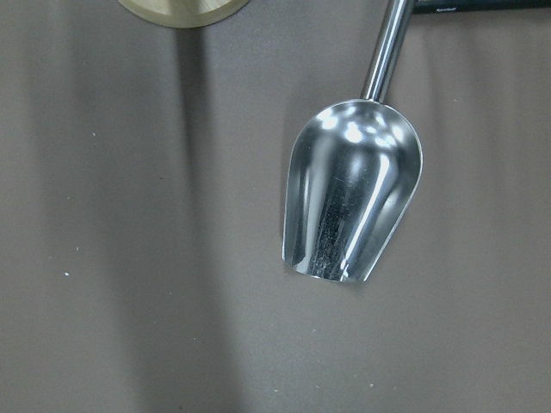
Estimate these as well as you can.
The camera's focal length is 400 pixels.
[request] I want to know how far the point at x=176, y=292 is from the camera. In cm, please.
[reply] 33.6 centimetres
[request] Range to the point at x=145, y=172 in cm?
[reply] 32.9 centimetres
[request] how far apart the point at x=145, y=172 and the point at x=132, y=229
In cm, please.
[reply] 4.9 centimetres
[request] Is the gap between the camera and the point at x=125, y=188 smaller than 14 centimetres?
[reply] nope
[request] What's the depth of the point at x=451, y=374 in this frame in cm?
[reply] 34.5 centimetres
[request] What depth would a depth sensor at the camera report for the point at x=103, y=215 in cm?
[reply] 33.1 centimetres
[request] Camera distance of the point at x=273, y=380 in cm?
[reply] 34.2 centimetres
[request] At what distance from the camera does the point at x=132, y=229 appear in cm?
[reply] 33.2 centimetres
